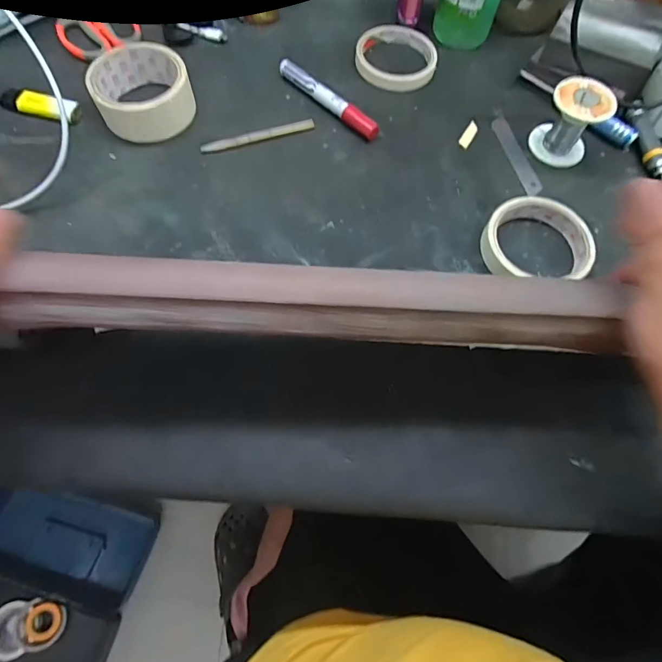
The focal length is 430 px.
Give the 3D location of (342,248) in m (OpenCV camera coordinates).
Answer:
(0.010, -0.073, 0.381)

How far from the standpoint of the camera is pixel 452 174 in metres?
0.417

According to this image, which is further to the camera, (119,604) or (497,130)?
(119,604)

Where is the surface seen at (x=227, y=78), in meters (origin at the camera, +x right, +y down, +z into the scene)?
(-0.111, -0.270, 0.459)

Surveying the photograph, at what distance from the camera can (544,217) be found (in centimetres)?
39.1

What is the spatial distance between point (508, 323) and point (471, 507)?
5.32 inches

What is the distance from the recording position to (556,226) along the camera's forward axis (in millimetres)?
391

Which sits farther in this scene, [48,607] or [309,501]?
[48,607]

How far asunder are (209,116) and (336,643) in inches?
19.86

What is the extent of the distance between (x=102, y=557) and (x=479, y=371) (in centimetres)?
95.5

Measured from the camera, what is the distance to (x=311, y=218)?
1.287 ft

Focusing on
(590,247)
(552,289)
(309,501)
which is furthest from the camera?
(590,247)

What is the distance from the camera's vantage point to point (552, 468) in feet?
1.025

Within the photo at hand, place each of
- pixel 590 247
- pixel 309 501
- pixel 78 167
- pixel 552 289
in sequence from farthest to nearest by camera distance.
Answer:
pixel 78 167 > pixel 590 247 > pixel 309 501 > pixel 552 289

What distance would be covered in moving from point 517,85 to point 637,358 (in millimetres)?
358

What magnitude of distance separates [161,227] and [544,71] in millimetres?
420

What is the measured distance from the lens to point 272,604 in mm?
494

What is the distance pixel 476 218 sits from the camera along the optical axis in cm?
39.3

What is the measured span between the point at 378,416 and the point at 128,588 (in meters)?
0.882

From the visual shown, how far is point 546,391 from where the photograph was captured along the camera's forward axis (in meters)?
0.320

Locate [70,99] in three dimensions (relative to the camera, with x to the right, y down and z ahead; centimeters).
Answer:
(-25.7, -22.8, 42.2)

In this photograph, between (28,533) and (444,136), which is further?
(28,533)

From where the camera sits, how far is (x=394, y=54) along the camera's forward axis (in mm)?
484
